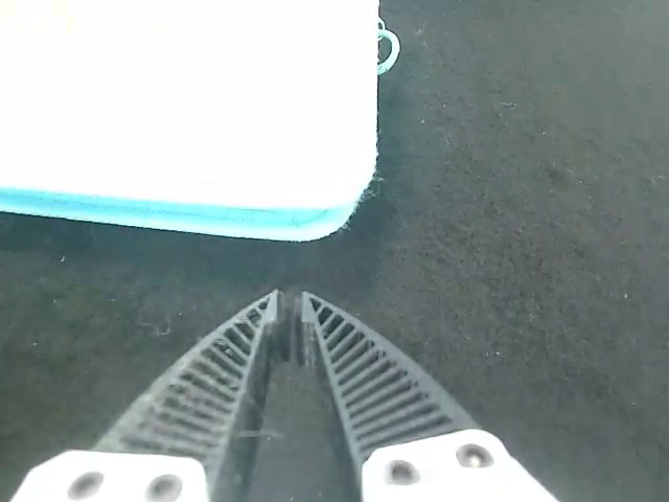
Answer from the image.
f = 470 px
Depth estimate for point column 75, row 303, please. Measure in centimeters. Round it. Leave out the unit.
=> 18
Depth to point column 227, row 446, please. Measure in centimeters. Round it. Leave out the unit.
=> 8
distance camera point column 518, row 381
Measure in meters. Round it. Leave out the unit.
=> 0.19
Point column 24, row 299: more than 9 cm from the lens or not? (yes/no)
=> yes
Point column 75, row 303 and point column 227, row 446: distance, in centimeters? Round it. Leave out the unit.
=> 12
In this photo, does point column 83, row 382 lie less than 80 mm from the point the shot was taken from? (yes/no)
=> no
